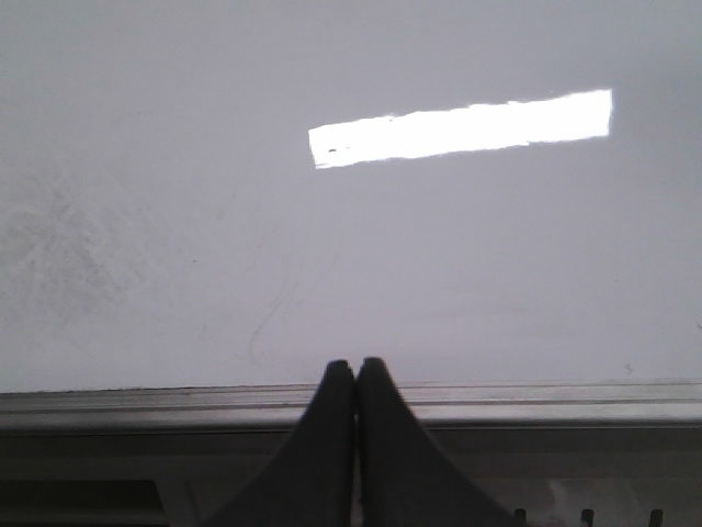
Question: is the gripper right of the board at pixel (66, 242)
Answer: yes

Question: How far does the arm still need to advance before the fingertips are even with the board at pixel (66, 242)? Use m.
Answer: 0.204 m

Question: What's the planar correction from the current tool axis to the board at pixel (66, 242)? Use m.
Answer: left by 0.167 m, down by 0.035 m

